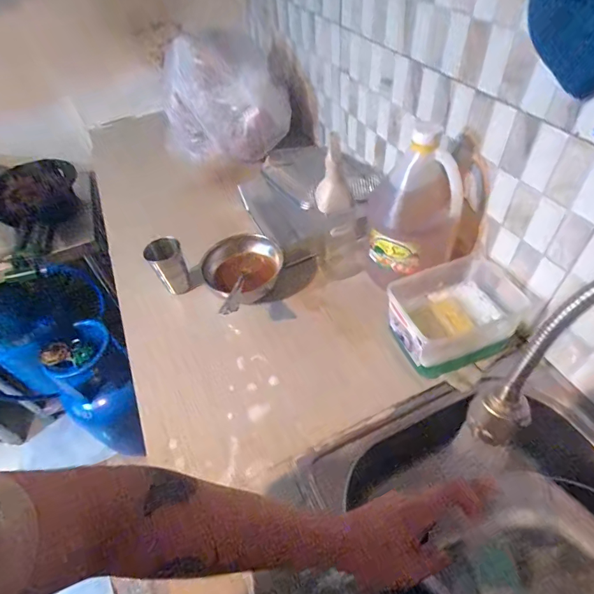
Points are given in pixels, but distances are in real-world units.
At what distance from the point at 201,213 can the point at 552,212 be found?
0.814 m

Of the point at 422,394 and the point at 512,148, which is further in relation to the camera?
the point at 422,394

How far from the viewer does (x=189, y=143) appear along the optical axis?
1.017m

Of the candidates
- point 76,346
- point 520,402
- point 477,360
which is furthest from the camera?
point 76,346

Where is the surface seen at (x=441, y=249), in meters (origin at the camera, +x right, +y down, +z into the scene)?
(0.228, -0.075, 0.611)

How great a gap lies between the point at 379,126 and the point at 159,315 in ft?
3.057

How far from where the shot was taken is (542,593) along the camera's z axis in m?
0.433

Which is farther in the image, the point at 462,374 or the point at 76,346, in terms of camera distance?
the point at 76,346

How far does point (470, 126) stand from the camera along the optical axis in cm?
55.6

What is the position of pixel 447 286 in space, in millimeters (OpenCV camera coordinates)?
(240, -17, 618)

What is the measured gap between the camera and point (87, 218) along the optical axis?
1.134m

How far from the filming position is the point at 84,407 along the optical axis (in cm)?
113.5

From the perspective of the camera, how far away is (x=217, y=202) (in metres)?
1.043

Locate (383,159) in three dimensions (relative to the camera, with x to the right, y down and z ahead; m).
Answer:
(0.172, -0.274, 0.770)

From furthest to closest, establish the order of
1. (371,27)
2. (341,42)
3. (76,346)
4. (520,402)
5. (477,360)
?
(76,346), (341,42), (371,27), (477,360), (520,402)

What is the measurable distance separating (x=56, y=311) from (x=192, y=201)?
603 millimetres

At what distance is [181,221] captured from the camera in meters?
1.063

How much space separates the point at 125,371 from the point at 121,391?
0.058 m

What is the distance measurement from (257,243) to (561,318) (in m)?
0.527

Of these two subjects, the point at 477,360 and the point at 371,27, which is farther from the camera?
the point at 371,27

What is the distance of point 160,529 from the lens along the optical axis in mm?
317

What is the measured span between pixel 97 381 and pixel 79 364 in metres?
0.071

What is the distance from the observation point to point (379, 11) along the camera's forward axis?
634mm
